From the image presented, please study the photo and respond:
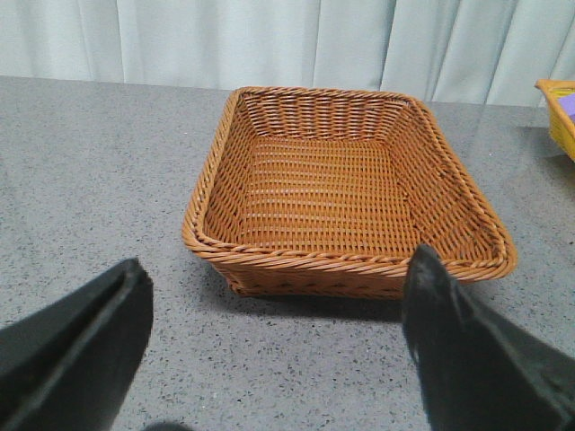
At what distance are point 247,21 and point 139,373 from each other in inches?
22.22

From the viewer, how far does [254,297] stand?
35.3 cm

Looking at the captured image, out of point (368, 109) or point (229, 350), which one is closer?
point (229, 350)

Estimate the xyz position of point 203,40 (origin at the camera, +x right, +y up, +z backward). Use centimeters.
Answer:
(-13.6, 24.9, -71.1)

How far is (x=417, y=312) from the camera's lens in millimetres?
98

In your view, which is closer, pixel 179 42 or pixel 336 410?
pixel 336 410

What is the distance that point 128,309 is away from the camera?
0.290 ft

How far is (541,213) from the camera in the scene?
48.3 cm

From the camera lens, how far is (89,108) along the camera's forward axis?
25.76 inches

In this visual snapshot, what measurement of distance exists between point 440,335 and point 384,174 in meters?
0.435

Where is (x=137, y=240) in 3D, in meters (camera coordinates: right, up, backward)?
(-0.139, -0.041, -0.405)

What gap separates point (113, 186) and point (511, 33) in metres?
0.641

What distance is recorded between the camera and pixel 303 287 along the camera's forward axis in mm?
333

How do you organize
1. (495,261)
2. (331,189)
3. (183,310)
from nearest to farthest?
(495,261)
(183,310)
(331,189)

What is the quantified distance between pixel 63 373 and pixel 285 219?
0.361m

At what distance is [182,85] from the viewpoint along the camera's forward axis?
0.750 metres

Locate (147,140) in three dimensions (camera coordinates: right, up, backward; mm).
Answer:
(-183, 72, -575)

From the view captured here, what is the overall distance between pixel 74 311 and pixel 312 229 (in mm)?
345

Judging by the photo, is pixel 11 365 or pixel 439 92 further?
pixel 439 92

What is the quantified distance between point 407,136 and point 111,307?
48.9 cm

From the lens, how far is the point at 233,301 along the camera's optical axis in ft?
1.144

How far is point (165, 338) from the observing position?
316 mm

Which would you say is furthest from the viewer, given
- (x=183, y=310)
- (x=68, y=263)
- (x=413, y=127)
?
(x=413, y=127)
